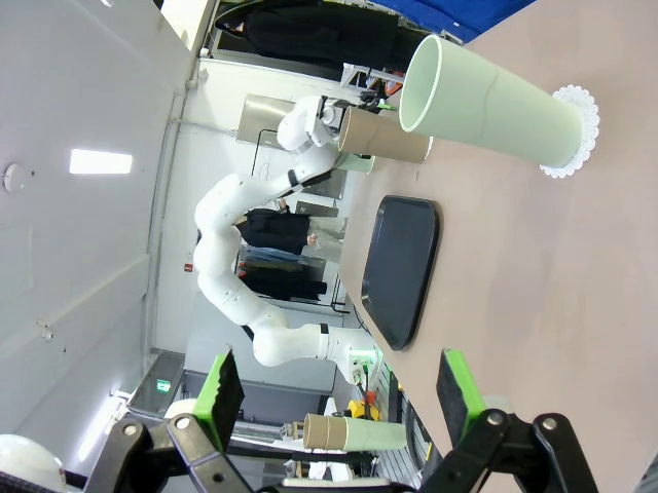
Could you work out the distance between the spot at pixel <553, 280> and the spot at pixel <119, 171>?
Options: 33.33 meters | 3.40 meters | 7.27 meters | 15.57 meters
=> 3.40 meters
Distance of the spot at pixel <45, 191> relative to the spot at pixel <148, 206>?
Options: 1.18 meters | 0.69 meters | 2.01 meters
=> 2.01 meters
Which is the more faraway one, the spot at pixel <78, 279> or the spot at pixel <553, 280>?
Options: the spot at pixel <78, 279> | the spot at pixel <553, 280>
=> the spot at pixel <78, 279>
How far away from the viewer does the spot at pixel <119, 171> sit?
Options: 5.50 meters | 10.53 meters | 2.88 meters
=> 2.88 meters
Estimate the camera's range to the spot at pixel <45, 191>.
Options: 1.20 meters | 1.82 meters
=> 1.82 meters
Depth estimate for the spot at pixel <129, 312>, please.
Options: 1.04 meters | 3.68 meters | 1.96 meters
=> 3.68 meters
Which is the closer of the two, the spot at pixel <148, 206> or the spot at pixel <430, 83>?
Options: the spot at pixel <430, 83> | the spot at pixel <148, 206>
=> the spot at pixel <430, 83>
